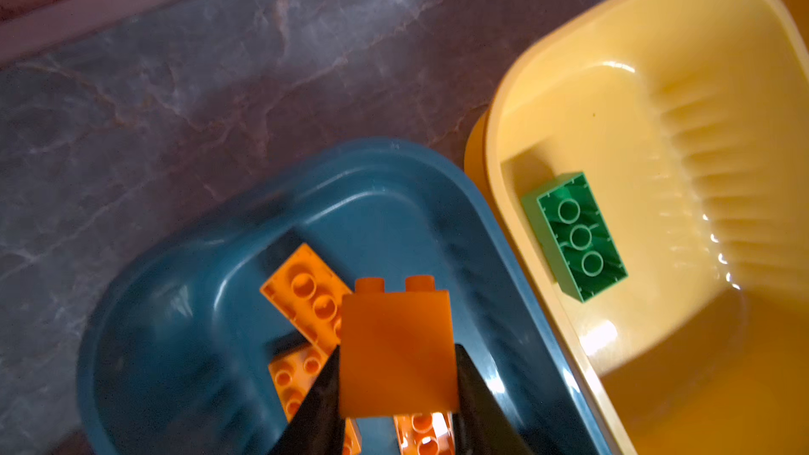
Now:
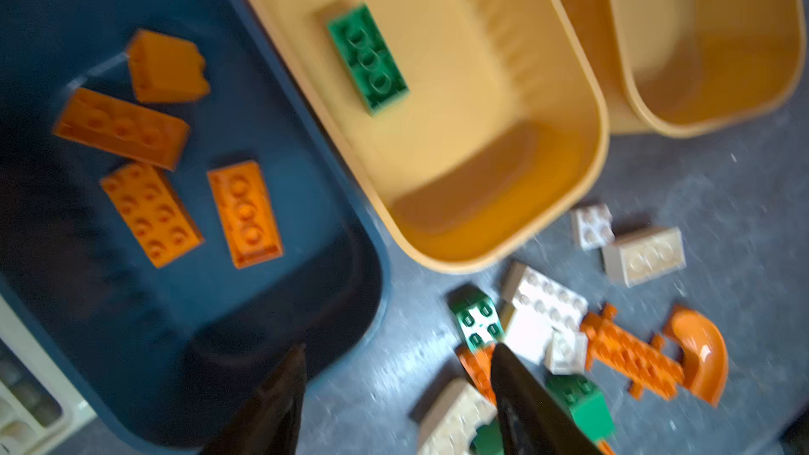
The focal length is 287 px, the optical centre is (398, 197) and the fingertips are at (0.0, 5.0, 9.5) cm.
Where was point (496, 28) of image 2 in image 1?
[718, 187]
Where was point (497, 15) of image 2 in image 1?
[726, 176]
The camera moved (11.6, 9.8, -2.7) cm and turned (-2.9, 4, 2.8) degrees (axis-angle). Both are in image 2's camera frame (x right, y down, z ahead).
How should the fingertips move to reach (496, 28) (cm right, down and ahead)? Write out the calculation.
In image 1: (718, 187)
Lens distortion: small
With the camera's turn undone = (718, 187) rotated by (2.9, -4, -2.8) degrees = (676, 159)
Parallax in x = 676 - 496 = 180 px
Pixels from centre = 676 - 398 = 278 px
Depth = (focal length * move right - pixels from centre * move ahead) / parallax = (287 * 11.6 - 278 * (-2.7)) / 180 = (3329.2 - (-750.6)) / 180 = 4079.8 / 180 = 22.7 cm
Right of the camera: about 7.8 cm
Down from the camera: about -12.5 cm
From the fingertips = (right, down, depth) - fingertips = (7.8, -12.5, 22.7) - (0.0, 5.0, 9.5) = (7.8, -17.5, 13.2) cm
Is that point where the fingertips would close? no
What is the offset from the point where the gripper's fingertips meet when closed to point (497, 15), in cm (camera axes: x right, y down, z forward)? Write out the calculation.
In image 1: (726, 176)
Lens distortion: small
With the camera's turn undone = (726, 176) rotated by (2.9, -4, -2.8) degrees = (683, 149)
Parallax in x = 683 - 497 = 186 px
Pixels from centre = 683 - 398 = 285 px
Depth = (focal length * move right - pixels from centre * move ahead) / parallax = (287 * 11.6 - 285 * (-2.7)) / 186 = (3329.2 - (-769.5)) / 186 = 4098.7 / 186 = 22.0 cm
Right of the camera: about 7.6 cm
Down from the camera: about -13.0 cm
From the fingertips = (right, down, depth) - fingertips = (7.6, -13.0, 22.0) - (0.0, 5.0, 9.5) = (7.6, -18.0, 12.5) cm
Is that point where the fingertips would close? no
